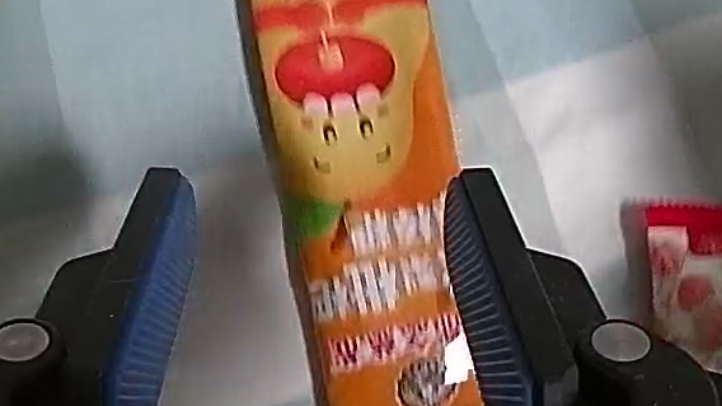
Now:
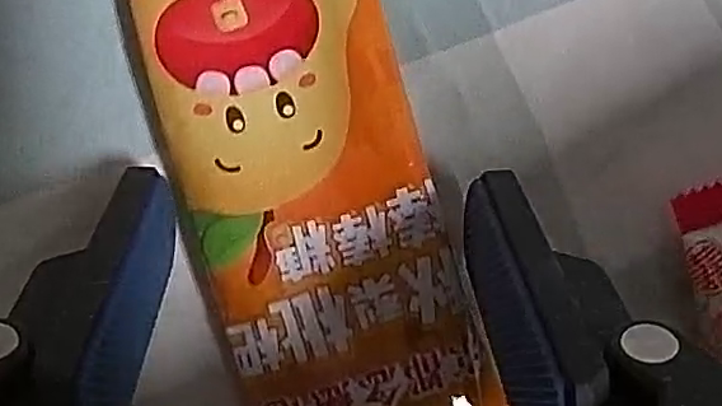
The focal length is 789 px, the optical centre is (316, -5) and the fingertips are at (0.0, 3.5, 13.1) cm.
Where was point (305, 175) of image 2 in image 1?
[377, 177]
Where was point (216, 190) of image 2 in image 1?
[312, 182]
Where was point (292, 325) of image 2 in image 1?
[358, 283]
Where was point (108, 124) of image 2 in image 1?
[230, 131]
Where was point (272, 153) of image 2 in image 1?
[354, 159]
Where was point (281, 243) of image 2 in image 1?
[355, 224]
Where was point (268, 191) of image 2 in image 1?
[349, 186]
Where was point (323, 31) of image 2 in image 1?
[397, 75]
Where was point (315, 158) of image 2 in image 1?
[385, 166]
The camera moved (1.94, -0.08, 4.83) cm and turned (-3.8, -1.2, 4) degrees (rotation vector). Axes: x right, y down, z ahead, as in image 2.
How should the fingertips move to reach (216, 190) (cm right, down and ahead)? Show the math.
Match in image 1: (312, 182)
Lens distortion: small
With the camera's turn undone = (312, 182) rotated by (3.8, 1.2, -4) degrees = (340, 127)
Shift in x = 340 - 216 = 124 px
Pixels from centre = 340 - 316 = 24 px
Depth = (focal length × move right - pixels from centre × move ahead) / shift = (789 × 1.94 - 24 × 4.83) / 124 = (1530.66 - 115.92) / 124 = 1414.74 / 124 = 11.4 cm
Right of the camera = (x - centre x) × depth / focal length = (216 - 316) × 11.4 / 789 = -1.4 cm
Down from the camera = (y - centre y) × depth / focal length = (190 - (-5)) × 11.4 / 789 = 2.8 cm
Offset = (right, down, depth) - fingertips = (-1.4, 2.8, 11.4) - (0.0, 3.5, 13.1) = (-1.4, -0.7, -1.7) cm
Would the fingertips close on that exact spot? yes
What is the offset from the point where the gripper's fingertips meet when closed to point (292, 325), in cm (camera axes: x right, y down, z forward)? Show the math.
Match in image 1: (358, 283)
Lens distortion: significant, but it mostly cancels in the depth
With the camera's turn undone = (358, 283) rotated by (3.8, 1.2, -4) degrees = (391, 221)
Shift in y = 221 - 325 = -104 px
Pixels from centre = 221 - (-5) = 226 px
Depth = (focal length × move down - pixels from centre × move ahead) / shift = (789 × (-0.08) - 226 × 4.83) / (-104) = (-63.12 - 1091.58) / (-104) = -1154.7 / (-104) = 11.1 cm
Right of the camera ≈ -0.4 cm
Down from the camera ≈ 4.9 cm
Offset = (right, down, depth) - fingertips = (-0.4, 4.9, 11.1) - (0.0, 3.5, 13.1) = (-0.4, 1.4, -2.0) cm
Would the fingertips close on that exact spot? yes
